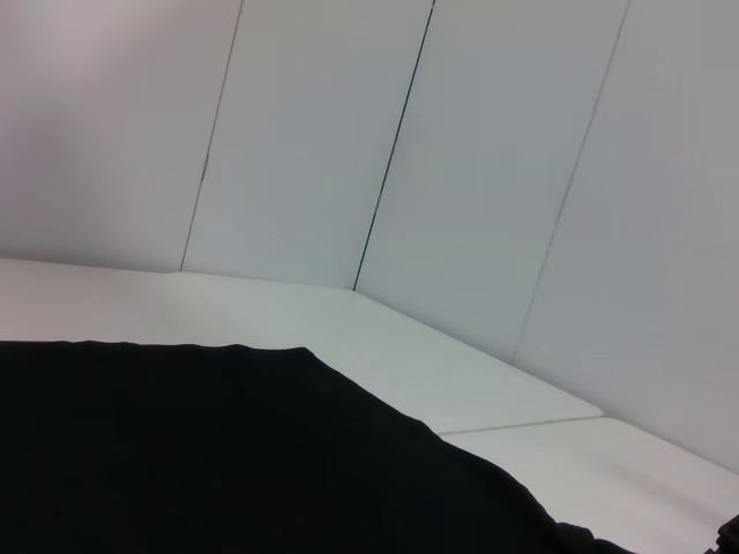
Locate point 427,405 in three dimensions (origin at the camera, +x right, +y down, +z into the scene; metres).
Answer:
(0.077, 0.145, 0.821)

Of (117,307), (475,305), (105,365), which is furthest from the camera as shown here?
(475,305)

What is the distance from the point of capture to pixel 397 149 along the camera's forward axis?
1.323 m

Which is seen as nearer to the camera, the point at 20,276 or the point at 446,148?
the point at 20,276

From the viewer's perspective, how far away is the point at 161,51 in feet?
3.286

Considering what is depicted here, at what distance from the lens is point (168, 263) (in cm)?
110.7

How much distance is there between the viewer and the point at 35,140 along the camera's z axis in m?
0.928

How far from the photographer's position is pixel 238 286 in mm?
1134

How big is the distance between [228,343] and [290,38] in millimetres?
549

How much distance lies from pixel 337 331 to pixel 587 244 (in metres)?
0.401

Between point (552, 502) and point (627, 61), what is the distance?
69.8cm

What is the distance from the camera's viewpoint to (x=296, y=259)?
127.0cm

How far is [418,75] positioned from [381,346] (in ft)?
1.823

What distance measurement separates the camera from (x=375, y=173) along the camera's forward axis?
1.323m

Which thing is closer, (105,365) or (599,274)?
(105,365)

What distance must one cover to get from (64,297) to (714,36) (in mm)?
914

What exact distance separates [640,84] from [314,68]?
50.8cm

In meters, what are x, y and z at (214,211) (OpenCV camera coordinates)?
(-0.237, -0.112, 1.133)

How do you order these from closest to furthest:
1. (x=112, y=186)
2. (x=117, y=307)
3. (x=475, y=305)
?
(x=117, y=307)
(x=112, y=186)
(x=475, y=305)

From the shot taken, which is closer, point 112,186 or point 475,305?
point 112,186

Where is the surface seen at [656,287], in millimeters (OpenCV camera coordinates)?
(416, 9, 1001)

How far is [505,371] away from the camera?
108.7 cm

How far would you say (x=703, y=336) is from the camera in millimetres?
955
